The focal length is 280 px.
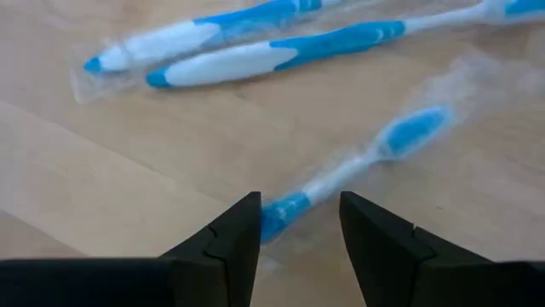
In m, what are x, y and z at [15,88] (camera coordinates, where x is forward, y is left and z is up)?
(0.144, 0.137, 0.035)

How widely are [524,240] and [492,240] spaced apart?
0.46 inches

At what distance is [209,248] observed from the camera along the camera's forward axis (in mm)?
61

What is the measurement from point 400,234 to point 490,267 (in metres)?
0.03

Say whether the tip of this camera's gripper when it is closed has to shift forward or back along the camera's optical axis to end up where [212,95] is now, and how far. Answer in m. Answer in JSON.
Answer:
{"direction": "forward", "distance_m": 0.022}

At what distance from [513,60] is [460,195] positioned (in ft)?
0.21

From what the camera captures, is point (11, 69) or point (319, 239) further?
point (11, 69)

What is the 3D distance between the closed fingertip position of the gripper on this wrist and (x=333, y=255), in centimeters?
2.7

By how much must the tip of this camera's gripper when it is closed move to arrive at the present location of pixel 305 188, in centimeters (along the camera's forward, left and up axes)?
(0.9, -0.3, 0.4)

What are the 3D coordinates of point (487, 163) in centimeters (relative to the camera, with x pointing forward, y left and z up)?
(11.2, -8.9, -0.4)

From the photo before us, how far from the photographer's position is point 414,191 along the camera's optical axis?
11.3 cm

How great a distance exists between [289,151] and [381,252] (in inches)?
2.40

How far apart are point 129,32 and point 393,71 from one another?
134 millimetres

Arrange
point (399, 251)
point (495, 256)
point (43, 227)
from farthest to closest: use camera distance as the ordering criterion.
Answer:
point (43, 227), point (495, 256), point (399, 251)

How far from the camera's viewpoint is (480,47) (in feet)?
0.40

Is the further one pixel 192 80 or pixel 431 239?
pixel 192 80

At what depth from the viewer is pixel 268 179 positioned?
12.1cm

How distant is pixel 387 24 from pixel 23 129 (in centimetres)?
18.7

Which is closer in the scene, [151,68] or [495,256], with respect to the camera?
[495,256]

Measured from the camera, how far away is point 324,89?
0.411 ft

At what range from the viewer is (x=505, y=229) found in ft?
0.35

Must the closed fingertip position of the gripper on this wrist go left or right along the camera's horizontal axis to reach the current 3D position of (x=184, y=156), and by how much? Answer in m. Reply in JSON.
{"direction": "left", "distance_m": 0.052}

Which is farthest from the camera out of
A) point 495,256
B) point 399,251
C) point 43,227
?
point 43,227

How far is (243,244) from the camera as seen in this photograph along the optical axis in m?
0.07

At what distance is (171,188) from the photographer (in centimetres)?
12.5

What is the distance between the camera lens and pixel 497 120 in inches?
4.51

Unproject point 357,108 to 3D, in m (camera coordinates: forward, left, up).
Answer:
(0.122, -0.037, 0.020)
